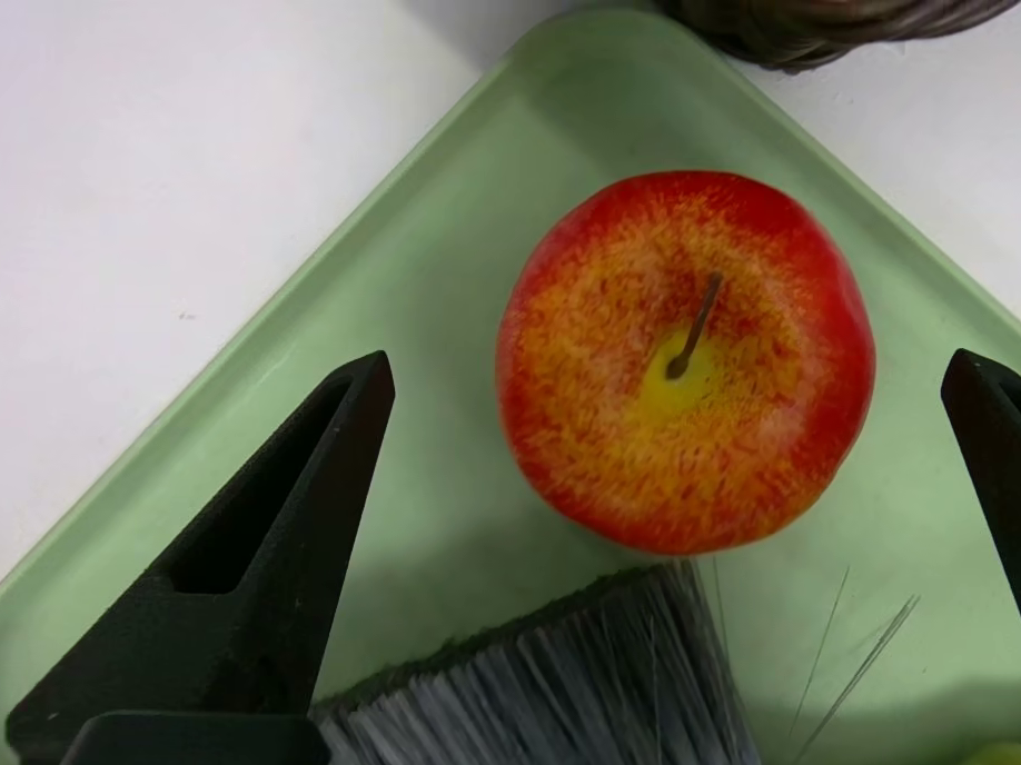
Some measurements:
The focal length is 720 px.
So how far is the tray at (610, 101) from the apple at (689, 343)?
Around 104 mm.
